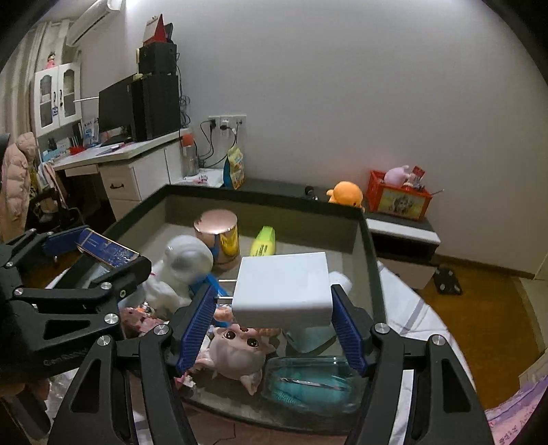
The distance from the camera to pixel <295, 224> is 26.1 cm.
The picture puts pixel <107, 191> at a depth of 87.9 cm.
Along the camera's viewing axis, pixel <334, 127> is 97.0 cm out.
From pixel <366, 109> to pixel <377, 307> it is 109.8 cm.
